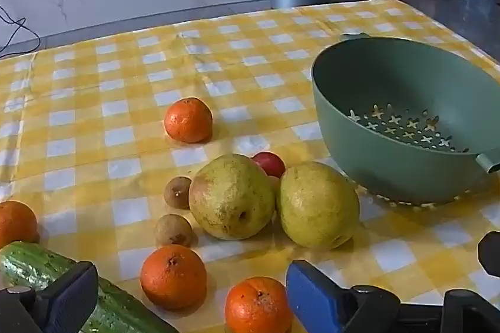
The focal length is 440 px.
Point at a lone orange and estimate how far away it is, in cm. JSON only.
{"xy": [188, 119], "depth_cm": 41.2}
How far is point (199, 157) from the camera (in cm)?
41.0
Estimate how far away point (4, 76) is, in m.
0.584
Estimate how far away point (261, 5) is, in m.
1.815
